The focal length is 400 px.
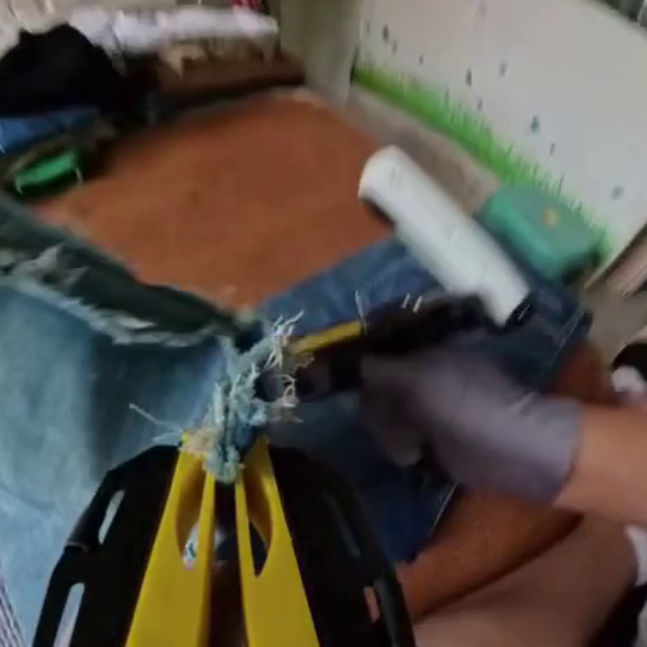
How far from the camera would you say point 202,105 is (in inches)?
44.93

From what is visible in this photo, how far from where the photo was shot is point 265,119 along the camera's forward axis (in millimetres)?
1151

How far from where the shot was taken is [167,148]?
3.320 feet

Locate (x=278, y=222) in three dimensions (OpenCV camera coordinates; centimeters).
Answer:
(-8.9, -21.9, 85.7)

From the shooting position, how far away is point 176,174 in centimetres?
93.8

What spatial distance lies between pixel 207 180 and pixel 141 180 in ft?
0.549

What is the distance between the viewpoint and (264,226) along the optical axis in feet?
2.764

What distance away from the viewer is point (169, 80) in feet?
3.293

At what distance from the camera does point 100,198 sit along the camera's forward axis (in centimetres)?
86.0

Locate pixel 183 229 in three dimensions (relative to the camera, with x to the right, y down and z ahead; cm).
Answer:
(-28.7, -21.1, 81.6)

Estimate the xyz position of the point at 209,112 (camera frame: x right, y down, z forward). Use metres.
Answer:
(-0.311, -0.675, 1.153)

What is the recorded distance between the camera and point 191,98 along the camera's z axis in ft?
3.593

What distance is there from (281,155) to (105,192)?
17.87 inches

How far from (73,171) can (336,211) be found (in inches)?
25.73

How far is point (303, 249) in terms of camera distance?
0.809 m
